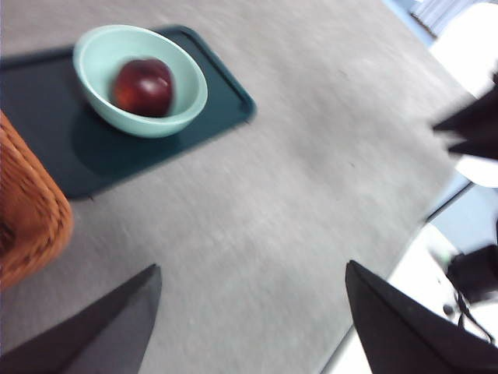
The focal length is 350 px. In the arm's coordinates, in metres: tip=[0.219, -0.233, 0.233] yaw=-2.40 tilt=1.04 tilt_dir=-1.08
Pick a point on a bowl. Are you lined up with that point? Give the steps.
Bowl: at (106, 47)
Spot straight below the gripper: (152, 369)
Gap right in the picture ~ -0.103 m
Gap up in the picture ~ 0.274 m
Picture right, in the arm's axes = (cos(yaw), sin(yaw)) = (cos(-2.40), sin(-2.40)) = (-0.737, -0.675)
Picture up, in the arm's axes = (-sin(yaw), cos(yaw)) = (0.675, -0.737)
Move = gap right * picture right + gap up * picture up = -0.103 * (-0.737, -0.675) + 0.274 * (0.675, -0.737) = (0.261, -0.132) m
Target = tip + move = (0.219, -0.233) + (0.261, -0.132) = (0.480, -0.365) m
Length of the move = sqrt(0.261**2 + (-0.132)**2) = 0.292 m
Lined up (within 0.02 m)? 0.292 >= 0.02, so no
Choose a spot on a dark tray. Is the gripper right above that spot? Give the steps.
Dark tray: at (87, 155)
Spot straight below the gripper: (152, 369)
Gap right in the picture ~ -0.094 m
Gap up in the picture ~ 0.177 m
Picture right, in the arm's axes = (cos(yaw), sin(yaw)) = (cos(-2.40), sin(-2.40)) = (-0.737, -0.675)
Picture up, in the arm's axes = (-sin(yaw), cos(yaw)) = (0.675, -0.737)
Move = gap right * picture right + gap up * picture up = -0.094 * (-0.737, -0.675) + 0.177 * (0.675, -0.737) = (0.189, -0.067) m
Target = tip + move = (0.219, -0.233) + (0.189, -0.067) = (0.408, -0.300) m
Length of the move = sqrt(0.189**2 + (-0.067)**2) = 0.201 m
Lined up (within 0.02 m)? 0.201 >= 0.02, so no
